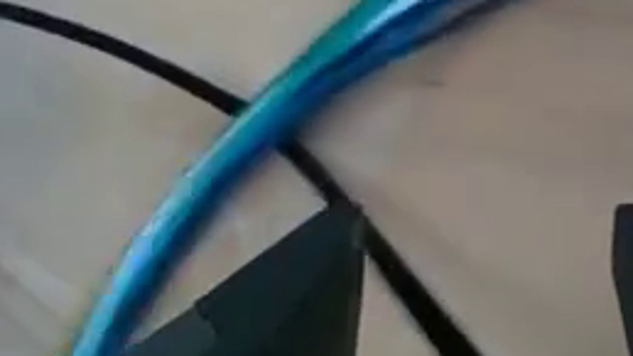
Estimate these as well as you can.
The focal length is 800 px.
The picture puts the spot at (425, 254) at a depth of 149 millimeters.
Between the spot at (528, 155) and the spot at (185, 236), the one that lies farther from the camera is the spot at (185, 236).
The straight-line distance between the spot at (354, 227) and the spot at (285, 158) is 92 millimeters.
